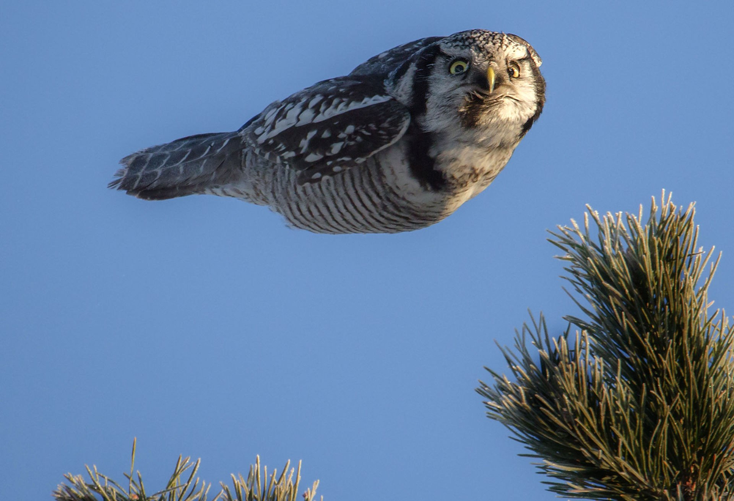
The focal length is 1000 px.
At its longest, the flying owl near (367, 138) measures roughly 350 mm.
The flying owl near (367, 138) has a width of 129 mm.
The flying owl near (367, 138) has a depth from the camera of 770 mm.
